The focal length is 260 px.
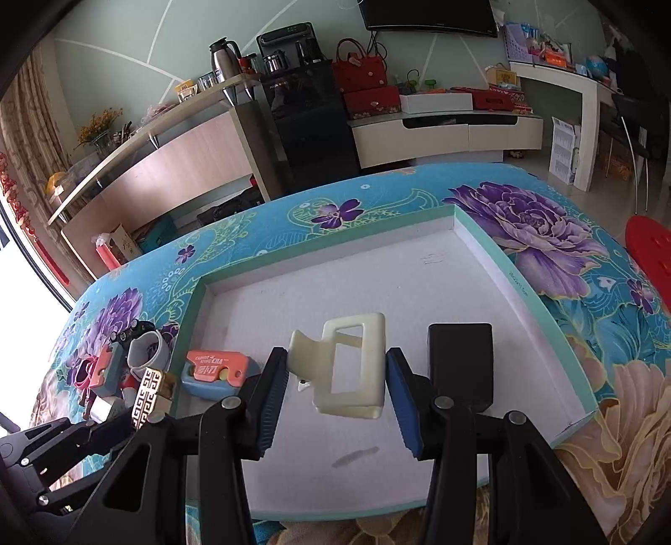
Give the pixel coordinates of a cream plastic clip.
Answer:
[357, 369]

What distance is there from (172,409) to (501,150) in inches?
71.99

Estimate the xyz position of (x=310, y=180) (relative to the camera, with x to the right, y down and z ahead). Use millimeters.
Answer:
(-116, -541, 1200)

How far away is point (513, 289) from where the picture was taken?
166 mm

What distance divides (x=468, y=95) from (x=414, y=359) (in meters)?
1.527

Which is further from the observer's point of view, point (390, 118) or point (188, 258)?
point (390, 118)

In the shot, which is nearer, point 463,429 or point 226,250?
point 463,429

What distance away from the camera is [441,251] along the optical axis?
0.234m

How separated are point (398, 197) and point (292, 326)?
21.7 centimetres

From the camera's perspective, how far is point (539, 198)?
0.253 metres

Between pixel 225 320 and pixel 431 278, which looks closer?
pixel 431 278

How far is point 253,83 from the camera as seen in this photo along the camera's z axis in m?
0.866

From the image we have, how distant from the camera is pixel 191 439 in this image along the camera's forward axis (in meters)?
0.062

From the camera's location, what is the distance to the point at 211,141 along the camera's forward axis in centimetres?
110.6

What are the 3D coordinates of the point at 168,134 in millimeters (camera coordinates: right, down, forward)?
(-1031, -958, 1141)

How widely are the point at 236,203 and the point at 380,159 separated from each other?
73.7 centimetres

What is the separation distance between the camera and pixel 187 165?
1169 millimetres

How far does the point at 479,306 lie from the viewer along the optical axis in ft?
0.598
